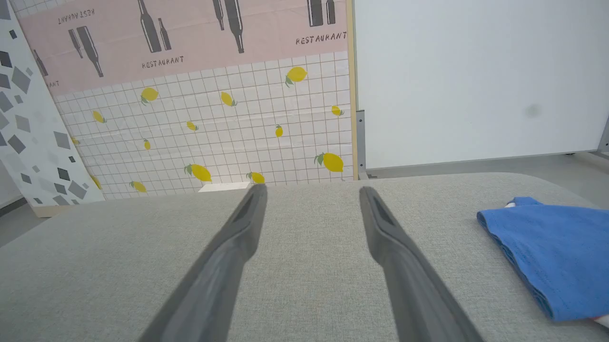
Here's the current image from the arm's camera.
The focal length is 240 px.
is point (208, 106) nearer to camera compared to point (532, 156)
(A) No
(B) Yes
(B)
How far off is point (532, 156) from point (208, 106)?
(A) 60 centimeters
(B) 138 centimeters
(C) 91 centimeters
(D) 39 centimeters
(B)
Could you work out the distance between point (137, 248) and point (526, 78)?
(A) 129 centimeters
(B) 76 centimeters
(A)
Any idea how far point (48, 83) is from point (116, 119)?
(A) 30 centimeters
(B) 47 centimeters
(A)
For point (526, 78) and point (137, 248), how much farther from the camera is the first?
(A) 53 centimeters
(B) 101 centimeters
(A)
